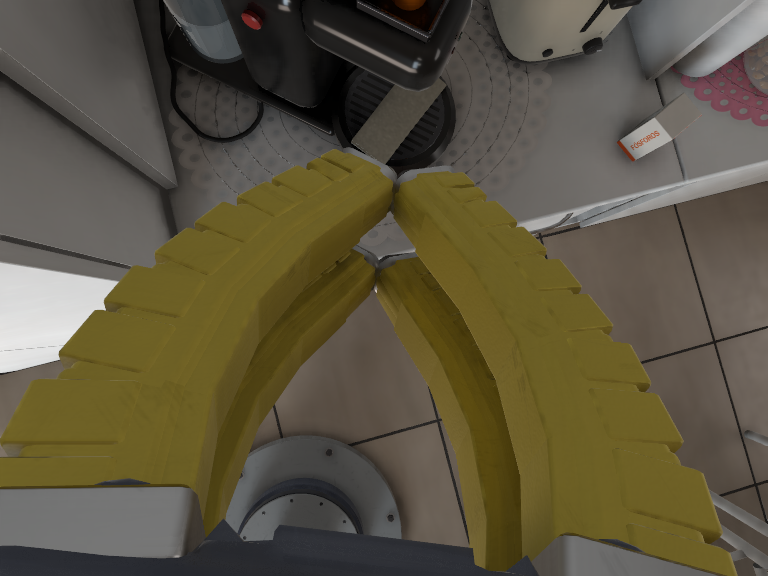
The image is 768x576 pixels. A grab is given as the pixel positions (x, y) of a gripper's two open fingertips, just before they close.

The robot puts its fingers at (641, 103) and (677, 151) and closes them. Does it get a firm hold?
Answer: Yes

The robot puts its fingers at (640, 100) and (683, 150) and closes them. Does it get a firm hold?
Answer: Yes

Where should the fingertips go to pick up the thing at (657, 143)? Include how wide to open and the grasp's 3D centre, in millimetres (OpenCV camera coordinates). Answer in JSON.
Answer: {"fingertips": [[646, 108], [675, 143]], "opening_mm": 56, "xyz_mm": [342, -200, 591]}

